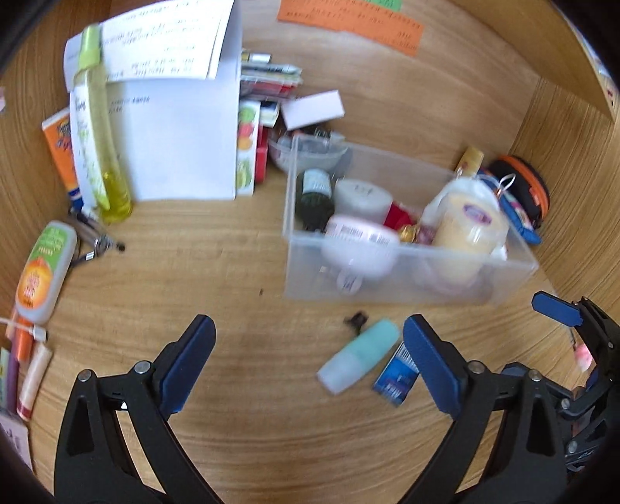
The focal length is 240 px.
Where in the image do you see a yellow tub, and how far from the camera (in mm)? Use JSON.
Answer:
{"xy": [471, 229], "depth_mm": 148}

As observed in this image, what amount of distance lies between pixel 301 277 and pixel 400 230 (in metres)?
0.12

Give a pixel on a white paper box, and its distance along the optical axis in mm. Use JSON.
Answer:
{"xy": [182, 147], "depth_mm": 204}

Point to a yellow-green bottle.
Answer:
[103, 128]

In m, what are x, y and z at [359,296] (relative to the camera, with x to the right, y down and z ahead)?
(0.040, 0.037, 0.186)

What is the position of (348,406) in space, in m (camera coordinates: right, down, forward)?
(0.026, 0.106, 0.135)

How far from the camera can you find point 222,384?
131 mm

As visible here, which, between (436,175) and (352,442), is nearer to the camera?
(352,442)

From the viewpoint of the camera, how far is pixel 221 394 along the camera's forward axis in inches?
4.95

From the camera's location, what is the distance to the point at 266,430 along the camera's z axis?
115 mm

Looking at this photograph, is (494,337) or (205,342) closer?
(205,342)

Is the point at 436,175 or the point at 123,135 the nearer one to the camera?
the point at 123,135

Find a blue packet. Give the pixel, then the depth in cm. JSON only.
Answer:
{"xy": [395, 378], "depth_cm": 14.6}

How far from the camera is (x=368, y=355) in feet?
0.49

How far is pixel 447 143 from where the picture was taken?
36.6cm

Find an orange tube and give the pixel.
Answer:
(62, 151)

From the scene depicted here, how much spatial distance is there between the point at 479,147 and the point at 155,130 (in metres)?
0.55

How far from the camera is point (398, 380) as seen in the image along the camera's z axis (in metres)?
0.14

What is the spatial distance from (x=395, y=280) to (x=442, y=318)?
0.273 ft

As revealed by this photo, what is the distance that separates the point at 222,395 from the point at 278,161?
0.26 metres

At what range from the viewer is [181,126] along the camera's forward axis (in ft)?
0.61

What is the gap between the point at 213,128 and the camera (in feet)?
0.65

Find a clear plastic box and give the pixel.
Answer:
(407, 289)
